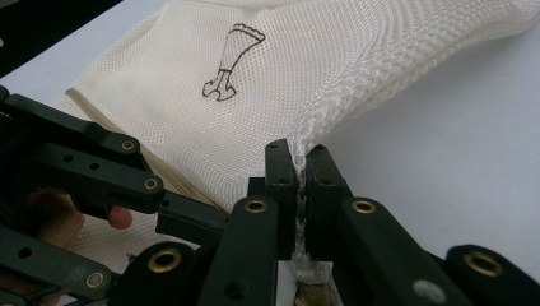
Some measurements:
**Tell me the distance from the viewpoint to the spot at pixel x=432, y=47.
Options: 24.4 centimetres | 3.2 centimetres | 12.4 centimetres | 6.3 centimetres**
12.4 centimetres

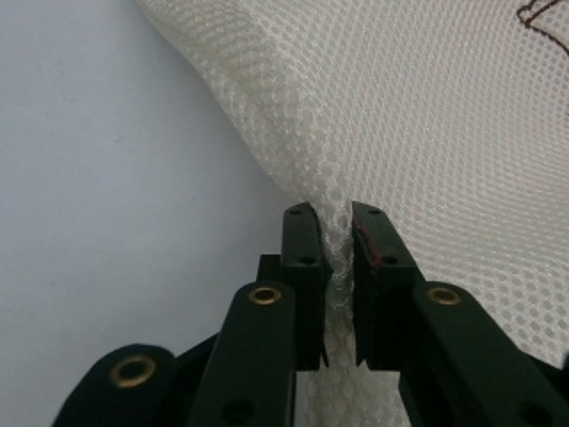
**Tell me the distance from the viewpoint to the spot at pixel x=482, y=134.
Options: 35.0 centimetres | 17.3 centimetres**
17.3 centimetres

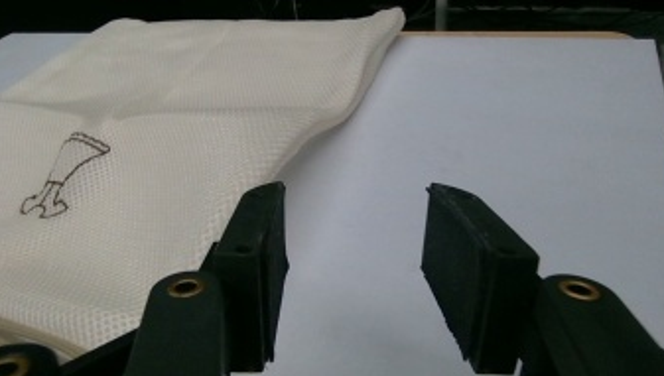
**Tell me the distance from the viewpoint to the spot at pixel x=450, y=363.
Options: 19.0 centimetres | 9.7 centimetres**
19.0 centimetres

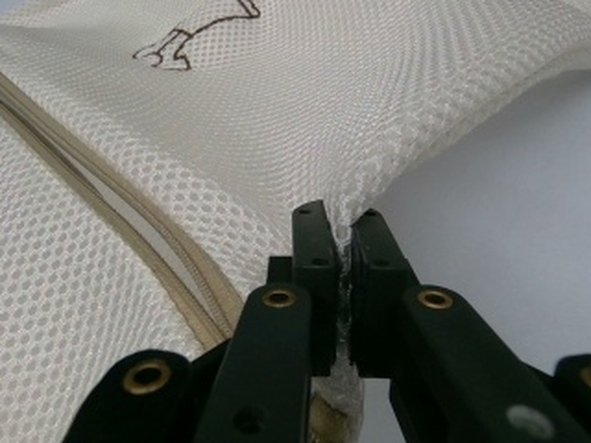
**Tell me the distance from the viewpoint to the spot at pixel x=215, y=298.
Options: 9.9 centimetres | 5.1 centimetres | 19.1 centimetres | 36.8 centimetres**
9.9 centimetres

